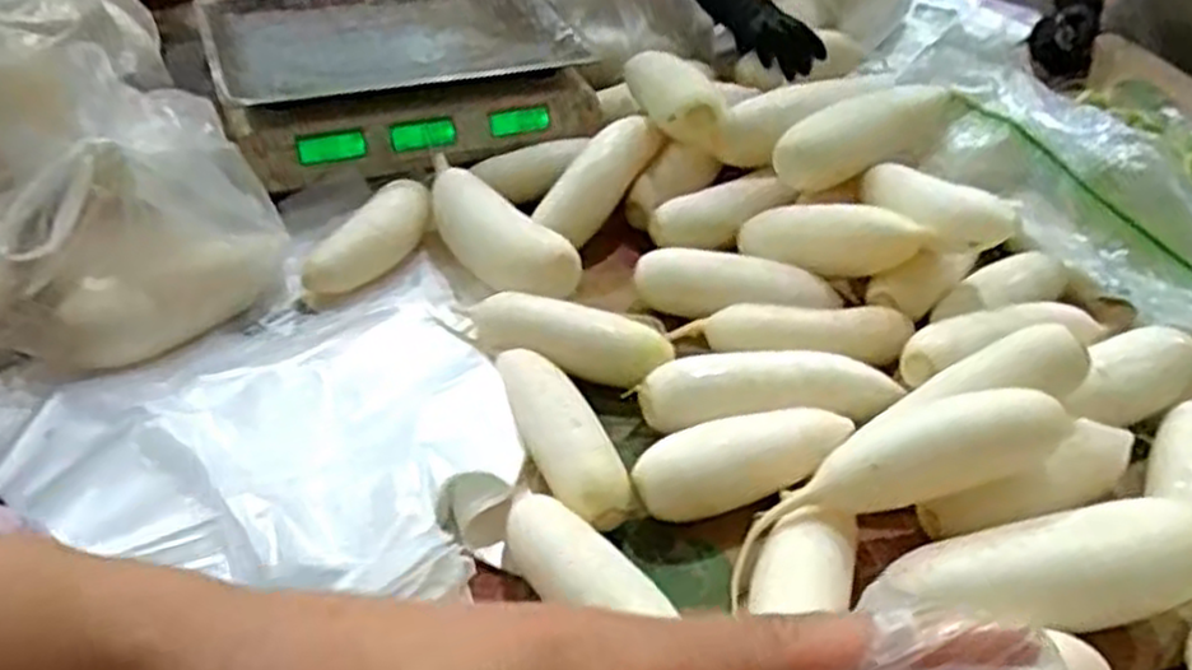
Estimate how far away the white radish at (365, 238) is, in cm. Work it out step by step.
Opposite edges: (308, 293), (427, 188)
Real size ~ 13.0 cm
Size in the image = sqrt((427 - 308)**2 + (293 - 188)**2) = 159 px
Focal length ~ 940 px
Distance = focal length * real size / size in the image = 940 * 13.0 / 159 = 76.9 cm
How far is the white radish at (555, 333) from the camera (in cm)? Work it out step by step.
Opposite edges: (460, 310), (667, 361)
Real size ~ 15.7 cm
Size in the image = sqrt((667 - 460)**2 + (361 - 310)**2) = 213 px
Distance = focal length * real size / size in the image = 940 * 15.7 / 213 = 69.3 cm
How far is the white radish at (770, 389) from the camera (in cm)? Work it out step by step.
Opposite edges: (638, 403), (902, 388)
Real size ~ 18.3 cm
Size in the image = sqrt((902 - 638)**2 + (403 - 388)**2) = 264 px
Distance = focal length * real size / size in the image = 940 * 18.3 / 264 = 65.2 cm
